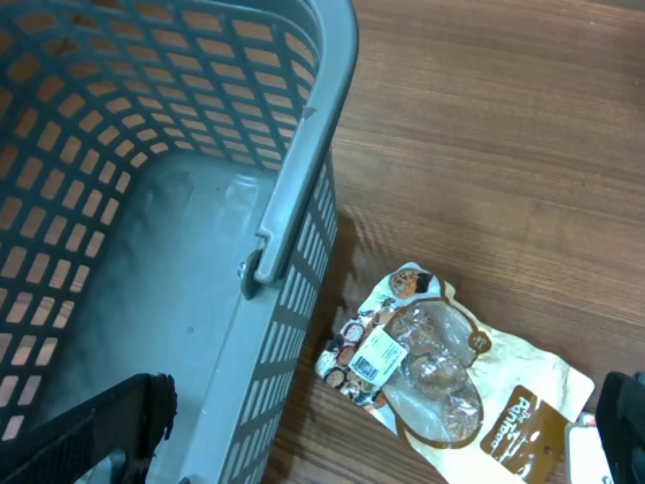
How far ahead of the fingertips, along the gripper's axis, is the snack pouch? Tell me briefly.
229 millimetres.
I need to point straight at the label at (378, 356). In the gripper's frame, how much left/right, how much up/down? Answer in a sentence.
The sideways and vertical offset from the gripper's axis to the label at (378, 356) is 3 millimetres to the left and 210 millimetres down.
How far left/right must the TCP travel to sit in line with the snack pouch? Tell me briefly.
About 90 millimetres to the right.
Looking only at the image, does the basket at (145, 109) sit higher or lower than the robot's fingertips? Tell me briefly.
The basket at (145, 109) is higher in the image.
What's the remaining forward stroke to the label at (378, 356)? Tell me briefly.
257 millimetres along the approach axis.
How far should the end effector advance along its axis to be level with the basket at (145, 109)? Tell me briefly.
Close to 351 millimetres.
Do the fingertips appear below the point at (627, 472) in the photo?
No.
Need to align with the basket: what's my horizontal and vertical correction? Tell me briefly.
223 millimetres to the left and 6 millimetres up, roughly.
